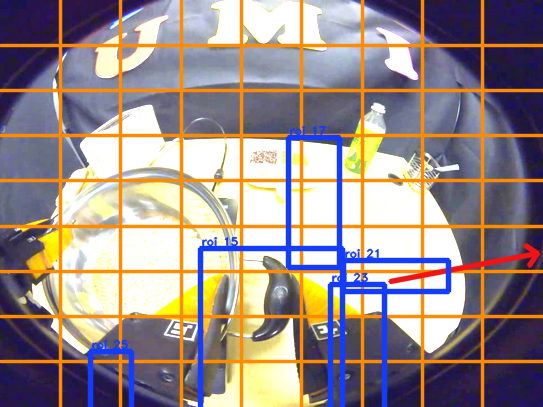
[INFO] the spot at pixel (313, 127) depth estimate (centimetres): 56
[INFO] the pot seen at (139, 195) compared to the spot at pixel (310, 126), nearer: pot seen at (139, 195)
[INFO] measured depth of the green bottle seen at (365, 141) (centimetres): 34
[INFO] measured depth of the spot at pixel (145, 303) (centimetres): 14
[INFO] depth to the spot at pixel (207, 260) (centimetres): 18
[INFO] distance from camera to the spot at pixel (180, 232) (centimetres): 20
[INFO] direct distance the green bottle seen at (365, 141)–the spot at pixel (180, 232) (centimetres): 40
